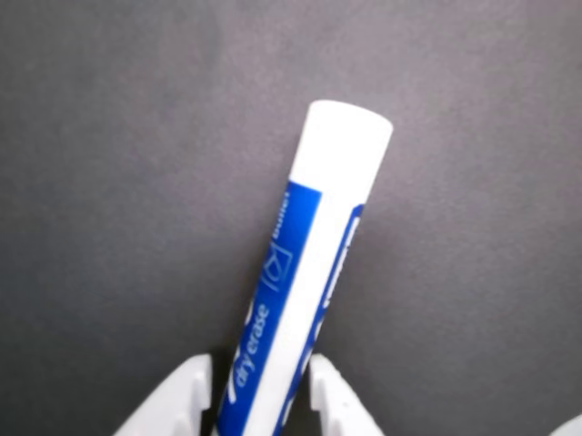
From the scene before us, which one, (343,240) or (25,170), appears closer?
(343,240)

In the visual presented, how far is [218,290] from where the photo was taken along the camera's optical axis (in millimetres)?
87

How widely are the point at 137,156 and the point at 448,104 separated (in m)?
0.079

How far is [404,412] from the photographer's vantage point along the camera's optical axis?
84 mm

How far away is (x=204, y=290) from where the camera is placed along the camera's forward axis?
88 mm

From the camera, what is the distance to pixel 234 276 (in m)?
0.086

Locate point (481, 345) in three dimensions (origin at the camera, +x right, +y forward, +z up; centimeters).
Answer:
(4.8, 7.9, -3.1)

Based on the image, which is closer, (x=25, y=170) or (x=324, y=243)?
(x=324, y=243)

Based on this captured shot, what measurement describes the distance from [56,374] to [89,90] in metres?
0.087

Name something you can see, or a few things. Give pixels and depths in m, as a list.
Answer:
- marker (310,272): 0.063 m

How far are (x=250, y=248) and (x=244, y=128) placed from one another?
1.22 inches

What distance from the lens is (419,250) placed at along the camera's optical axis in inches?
3.06

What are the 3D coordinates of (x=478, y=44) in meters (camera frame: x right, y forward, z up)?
(0.042, 0.070, 0.040)

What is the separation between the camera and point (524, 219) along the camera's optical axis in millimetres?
74

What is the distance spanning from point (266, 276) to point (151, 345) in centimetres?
4.9

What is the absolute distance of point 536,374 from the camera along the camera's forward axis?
0.255 feet

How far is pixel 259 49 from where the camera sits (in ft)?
0.252
